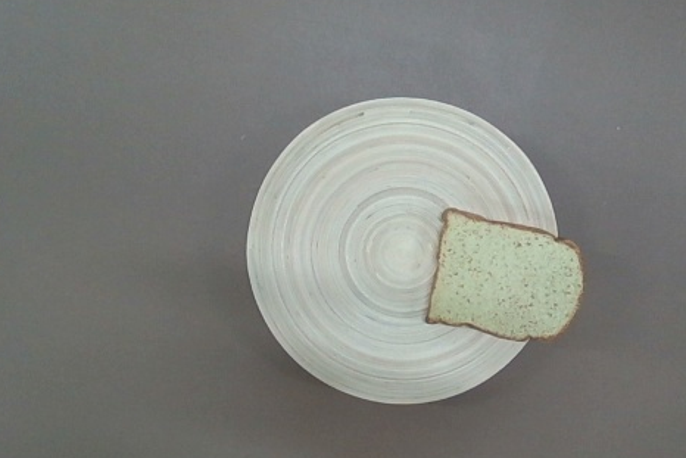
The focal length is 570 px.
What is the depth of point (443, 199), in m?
0.564
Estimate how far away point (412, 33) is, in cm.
54.8
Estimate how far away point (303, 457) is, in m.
0.626
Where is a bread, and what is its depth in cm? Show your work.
Pixel: (505, 277)
Edge pixels: (437, 265), (580, 296)
Size in the image = √((580 − 437)² + (296 − 265)²) = 146 px
True size ≈ 13.7 cm
Depth = focal length × true size / size in the image = 570 × 13.7 / 146 = 53.5 cm
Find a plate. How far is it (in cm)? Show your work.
Pixel: (361, 279)
Edge pixels: (353, 394), (439, 104)
Size in the image = √((439 − 353)² + (394 − 104)²) = 302 px
True size ≈ 29.6 cm
Depth = focal length × true size / size in the image = 570 × 29.6 / 302 = 55.9 cm
